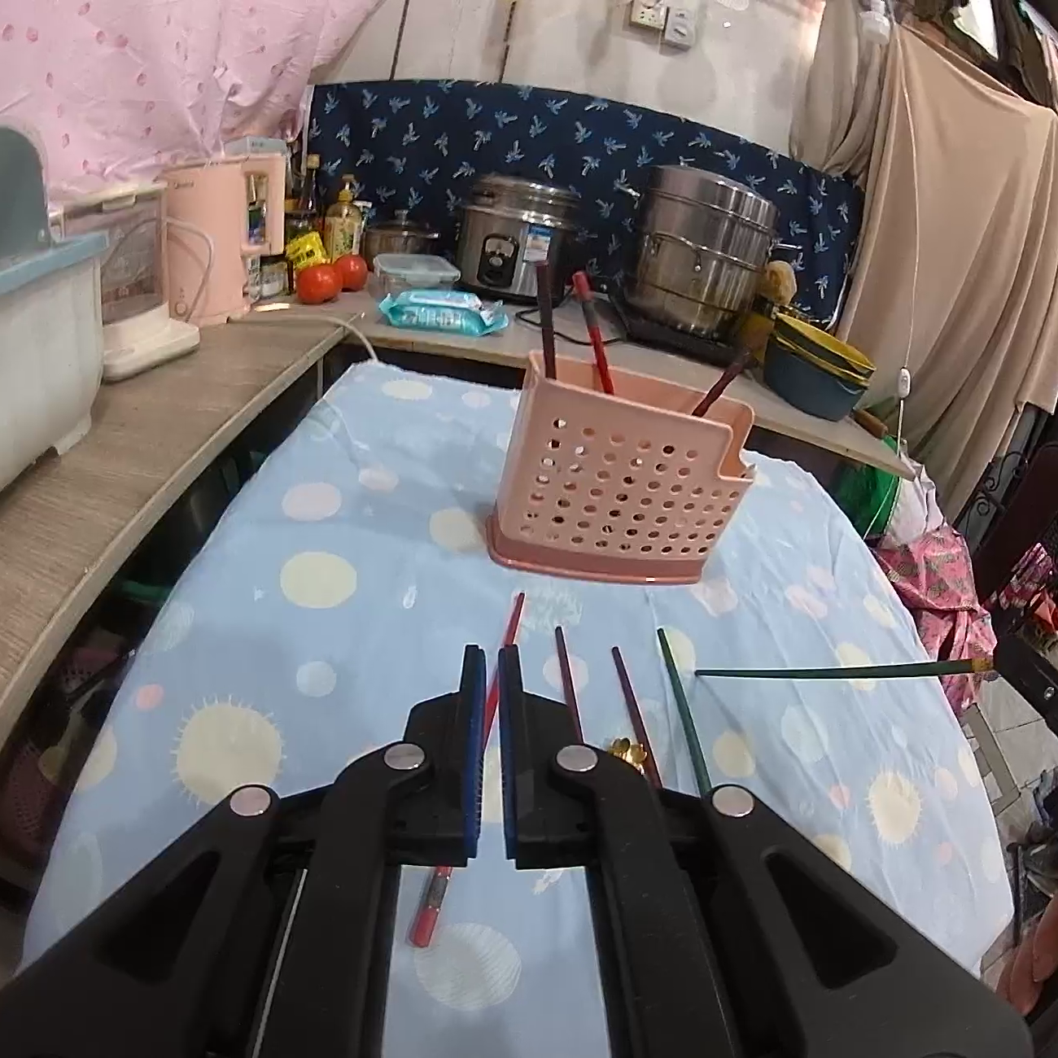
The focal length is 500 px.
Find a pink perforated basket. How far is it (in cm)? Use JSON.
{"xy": [622, 487], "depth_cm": 33.3}
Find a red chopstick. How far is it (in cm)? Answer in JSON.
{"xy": [438, 883], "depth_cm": 19.5}
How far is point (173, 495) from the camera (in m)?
0.321
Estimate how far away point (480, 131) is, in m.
0.925
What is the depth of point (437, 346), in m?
0.696
